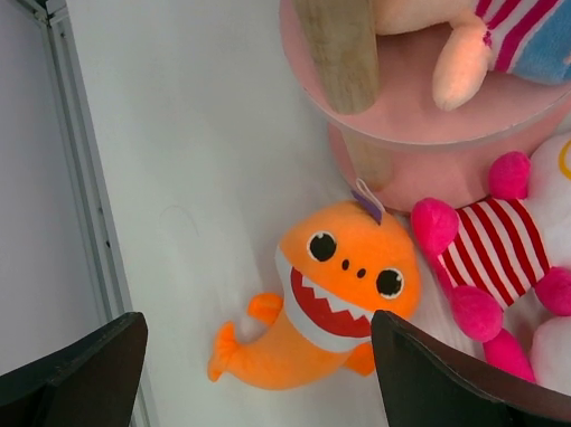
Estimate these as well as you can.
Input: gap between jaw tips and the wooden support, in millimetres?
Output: 118
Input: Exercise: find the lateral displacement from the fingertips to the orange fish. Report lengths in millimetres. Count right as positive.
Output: 61
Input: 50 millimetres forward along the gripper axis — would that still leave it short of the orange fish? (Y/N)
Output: Y
